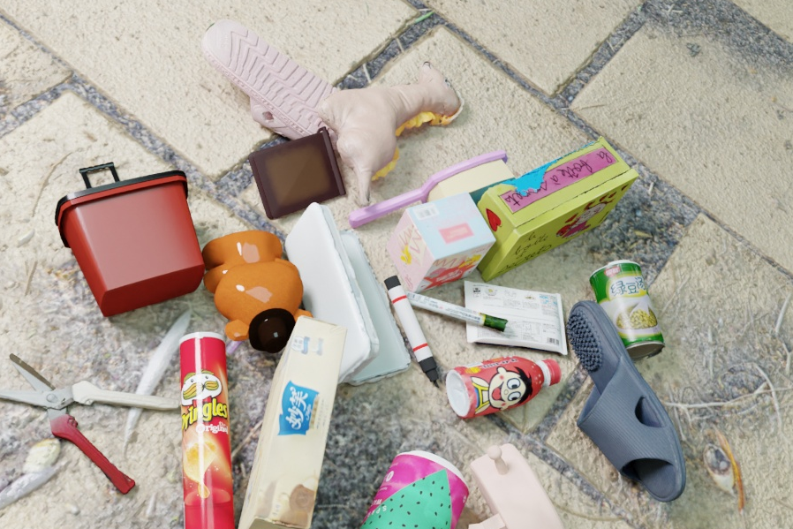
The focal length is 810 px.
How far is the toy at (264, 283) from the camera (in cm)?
92.5
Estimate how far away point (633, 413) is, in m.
0.932
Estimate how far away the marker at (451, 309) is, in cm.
100.3
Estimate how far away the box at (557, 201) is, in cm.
106.9
